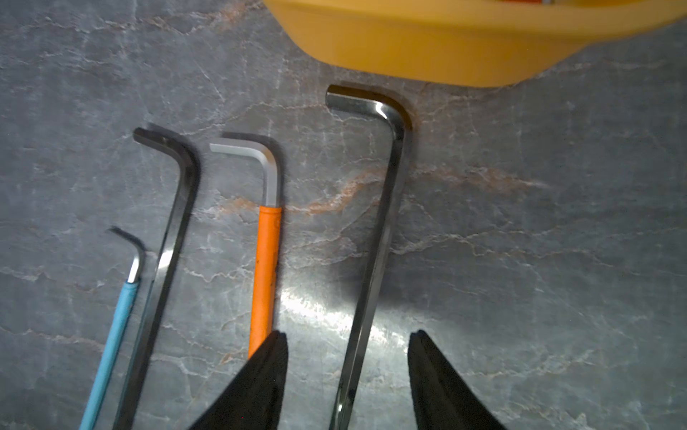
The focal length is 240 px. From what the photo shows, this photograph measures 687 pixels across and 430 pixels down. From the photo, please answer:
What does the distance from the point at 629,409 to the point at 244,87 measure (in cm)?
25.5

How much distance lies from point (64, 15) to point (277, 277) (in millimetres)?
196

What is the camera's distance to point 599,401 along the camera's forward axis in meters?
0.123

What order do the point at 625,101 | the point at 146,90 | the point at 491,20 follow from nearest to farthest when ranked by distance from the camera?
the point at 491,20 < the point at 625,101 < the point at 146,90

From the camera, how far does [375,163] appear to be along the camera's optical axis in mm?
129

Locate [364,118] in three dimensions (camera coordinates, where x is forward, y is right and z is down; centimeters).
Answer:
(12.9, 1.1, -4.6)

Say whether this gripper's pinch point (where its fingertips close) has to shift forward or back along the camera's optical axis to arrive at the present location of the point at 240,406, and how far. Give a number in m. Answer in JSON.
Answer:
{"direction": "back", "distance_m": 0.036}

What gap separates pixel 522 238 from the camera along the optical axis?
0.123m

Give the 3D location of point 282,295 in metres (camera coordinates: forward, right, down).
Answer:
(0.140, -0.035, 0.046)

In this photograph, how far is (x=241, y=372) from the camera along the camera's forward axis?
0.071 m

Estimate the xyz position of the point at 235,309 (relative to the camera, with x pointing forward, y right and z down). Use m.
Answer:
(0.144, -0.065, 0.055)

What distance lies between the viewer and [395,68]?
0.110 m

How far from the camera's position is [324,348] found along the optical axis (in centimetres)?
13.9

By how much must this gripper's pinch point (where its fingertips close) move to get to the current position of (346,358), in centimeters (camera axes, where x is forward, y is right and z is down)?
(3.9, 0.1, 2.6)

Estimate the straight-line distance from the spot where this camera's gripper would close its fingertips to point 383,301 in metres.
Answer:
0.044

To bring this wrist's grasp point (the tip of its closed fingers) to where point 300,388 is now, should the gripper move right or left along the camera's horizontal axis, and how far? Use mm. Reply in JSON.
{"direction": "left", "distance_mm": 26}

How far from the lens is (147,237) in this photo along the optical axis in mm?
149

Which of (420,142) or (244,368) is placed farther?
(420,142)

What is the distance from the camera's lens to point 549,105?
0.117 meters

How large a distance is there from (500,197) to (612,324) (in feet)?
0.265

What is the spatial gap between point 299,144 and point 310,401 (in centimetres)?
13.9

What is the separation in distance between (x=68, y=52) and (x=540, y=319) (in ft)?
1.007

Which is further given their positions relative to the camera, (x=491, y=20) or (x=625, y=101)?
(x=625, y=101)

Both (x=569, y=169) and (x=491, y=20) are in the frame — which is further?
(x=569, y=169)

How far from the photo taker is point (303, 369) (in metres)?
0.141

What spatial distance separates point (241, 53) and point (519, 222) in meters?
0.171

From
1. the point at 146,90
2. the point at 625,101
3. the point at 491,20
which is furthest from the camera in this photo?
the point at 146,90
